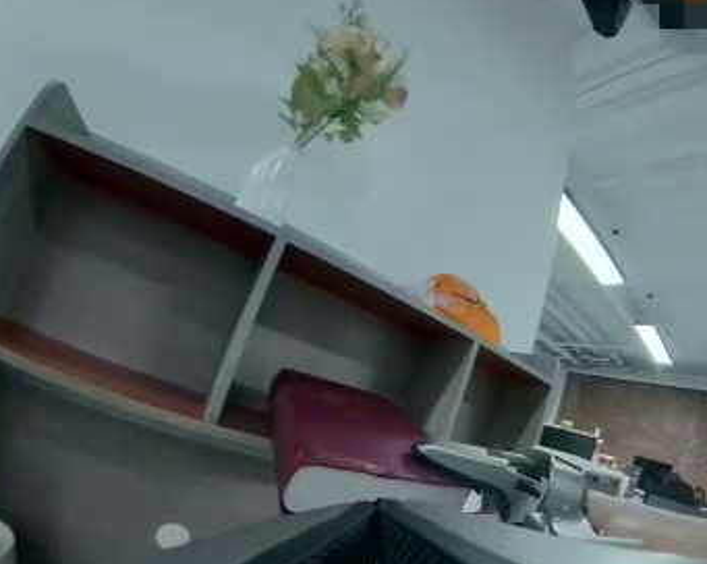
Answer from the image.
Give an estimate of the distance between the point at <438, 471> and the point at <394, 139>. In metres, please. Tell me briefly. Roughly 0.563 meters in a straight line.
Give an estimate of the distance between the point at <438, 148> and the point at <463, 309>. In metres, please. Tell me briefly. Roughly 0.358 meters in a straight line.
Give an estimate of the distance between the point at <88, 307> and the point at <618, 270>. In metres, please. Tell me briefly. Roughly 2.724 meters in a straight line.
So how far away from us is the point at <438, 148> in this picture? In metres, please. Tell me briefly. 0.634 meters.
